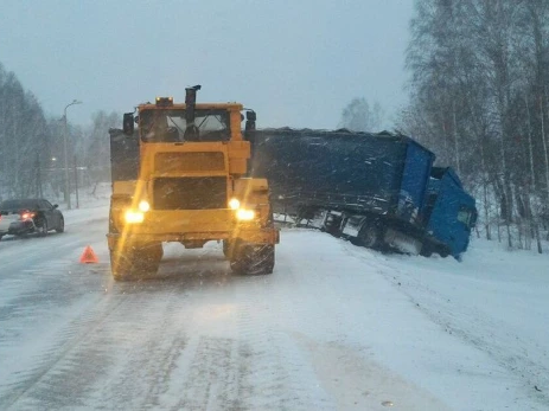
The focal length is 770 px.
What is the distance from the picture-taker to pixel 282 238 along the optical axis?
20062mm

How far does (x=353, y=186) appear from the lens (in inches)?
902

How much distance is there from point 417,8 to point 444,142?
7.09 meters

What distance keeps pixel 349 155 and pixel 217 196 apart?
1140 cm

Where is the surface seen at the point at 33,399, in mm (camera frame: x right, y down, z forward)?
(-1880, 1519, 6001)

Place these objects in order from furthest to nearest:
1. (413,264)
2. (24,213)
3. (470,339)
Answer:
(24,213)
(413,264)
(470,339)

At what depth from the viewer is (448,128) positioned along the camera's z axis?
3577 cm

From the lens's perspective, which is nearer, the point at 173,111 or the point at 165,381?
the point at 165,381

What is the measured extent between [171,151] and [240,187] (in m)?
1.25

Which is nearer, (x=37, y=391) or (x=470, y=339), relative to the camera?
(x=37, y=391)

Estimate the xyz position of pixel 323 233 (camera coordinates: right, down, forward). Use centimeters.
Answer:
(136, 80, 2156)

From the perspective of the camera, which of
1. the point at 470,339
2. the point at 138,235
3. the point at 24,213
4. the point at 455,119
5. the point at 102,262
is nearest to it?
the point at 470,339

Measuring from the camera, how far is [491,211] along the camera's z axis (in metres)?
36.1

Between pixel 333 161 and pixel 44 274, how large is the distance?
11.1 metres

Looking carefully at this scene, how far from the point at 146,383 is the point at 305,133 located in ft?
58.1

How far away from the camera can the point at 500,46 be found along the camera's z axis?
106 feet

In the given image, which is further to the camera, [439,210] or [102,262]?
[439,210]

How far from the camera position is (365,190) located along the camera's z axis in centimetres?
2267

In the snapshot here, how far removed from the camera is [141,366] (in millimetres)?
6903

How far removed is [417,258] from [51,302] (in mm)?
14245

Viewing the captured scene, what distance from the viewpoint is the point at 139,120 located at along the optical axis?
13.1 metres

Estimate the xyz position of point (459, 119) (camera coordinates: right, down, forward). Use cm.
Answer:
(821, -384, 3409)

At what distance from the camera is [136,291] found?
11.5 meters
